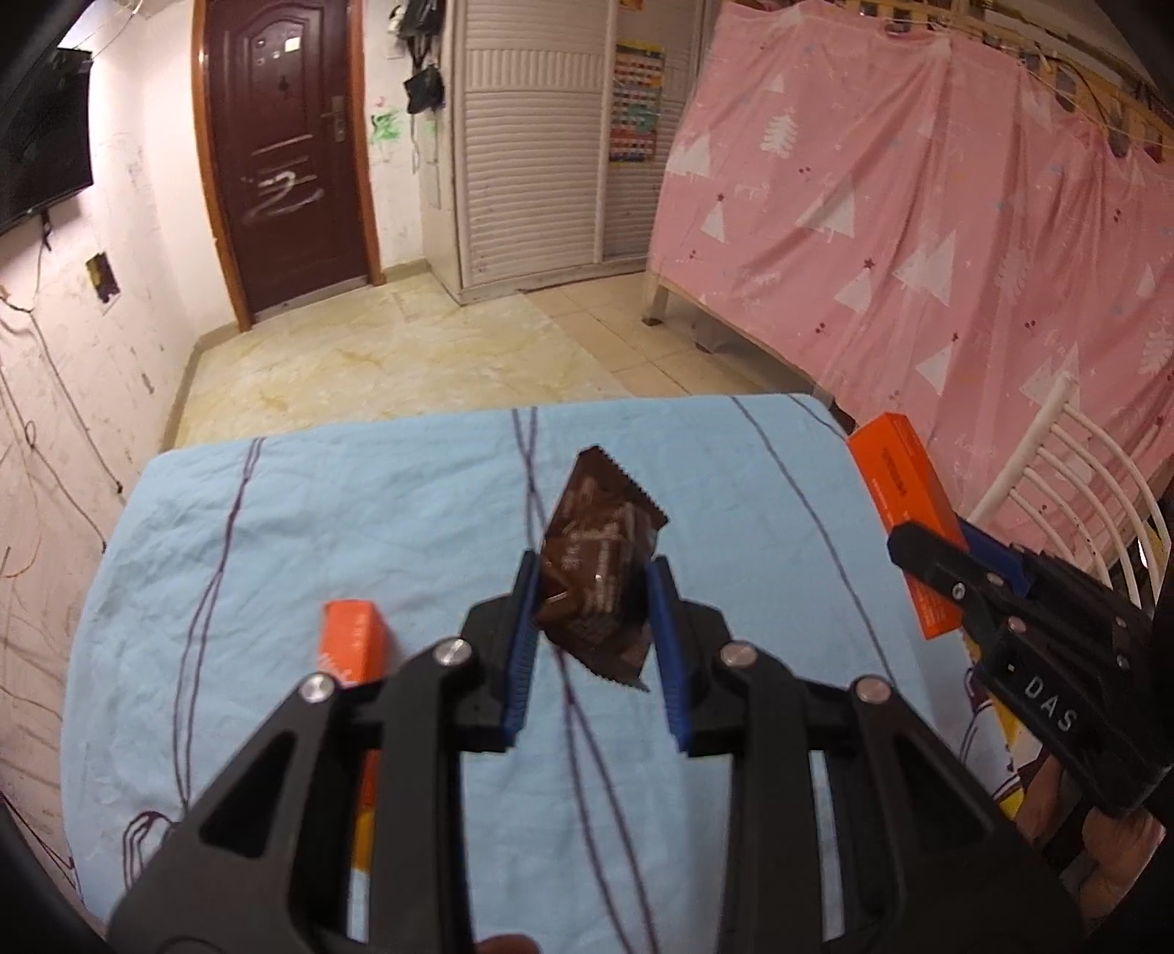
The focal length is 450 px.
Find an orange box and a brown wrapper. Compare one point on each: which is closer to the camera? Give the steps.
Orange box: at (890, 455), depth ≈ 15.1 cm
Brown wrapper: at (605, 525), depth ≈ 12.1 cm
Compare the depths: 12.1 < 15.1
Answer: brown wrapper
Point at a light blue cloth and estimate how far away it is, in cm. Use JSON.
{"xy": [401, 514], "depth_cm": 24.3}
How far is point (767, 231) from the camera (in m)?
1.304
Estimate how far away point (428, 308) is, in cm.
201.3
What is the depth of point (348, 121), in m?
1.538
